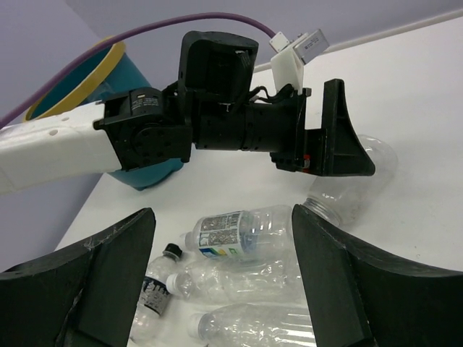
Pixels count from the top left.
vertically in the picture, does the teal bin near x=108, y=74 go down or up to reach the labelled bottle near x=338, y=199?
down
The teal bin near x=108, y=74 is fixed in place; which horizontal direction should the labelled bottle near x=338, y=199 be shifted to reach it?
left
